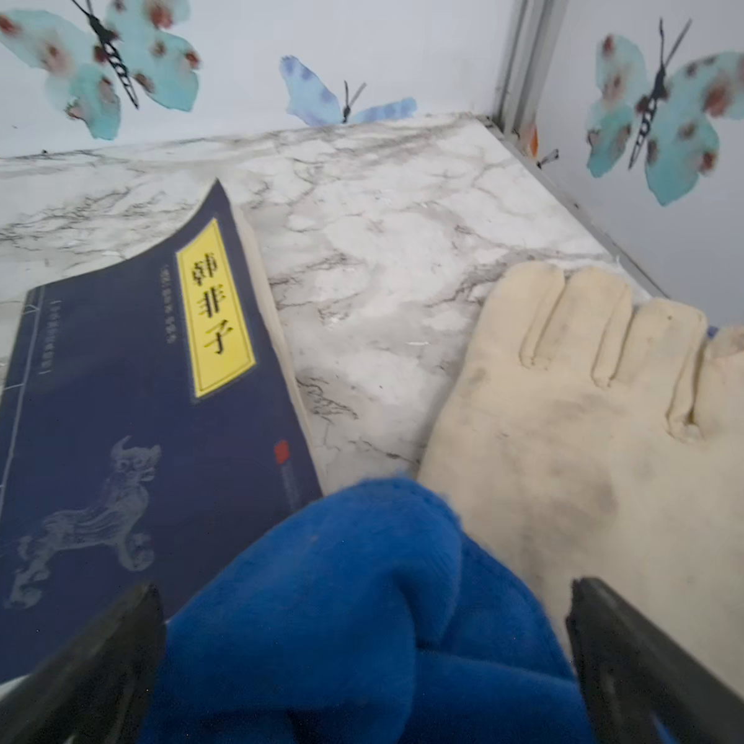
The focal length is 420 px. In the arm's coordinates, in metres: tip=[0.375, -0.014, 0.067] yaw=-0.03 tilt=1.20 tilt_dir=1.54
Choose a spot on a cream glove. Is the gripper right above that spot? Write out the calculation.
Cream glove: pixel (627, 451)
Spot straight below the gripper: (353, 658)
Offset right in the picture: about 0.110 m
Offset up in the picture: about 0.065 m
Picture right, in the arm's axes = (cos(yaw), sin(yaw)) = (cos(-0.03), sin(-0.03)) = (1.000, -0.030)
Picture up, in the arm's axes = (-sin(yaw), cos(yaw)) = (0.030, 1.000)
Move = offset right * picture right + offset up * picture up = 0.110 * (1.000, -0.030) + 0.065 * (0.030, 1.000) = (0.112, 0.062) m
Target = tip + move = (0.375, -0.014) + (0.112, 0.062) = (0.487, 0.048) m
Distance to move = sqrt(0.112^2 + 0.062^2) = 0.128 m
Lined up (within 0.02 m)? 0.128 >= 0.02, so no
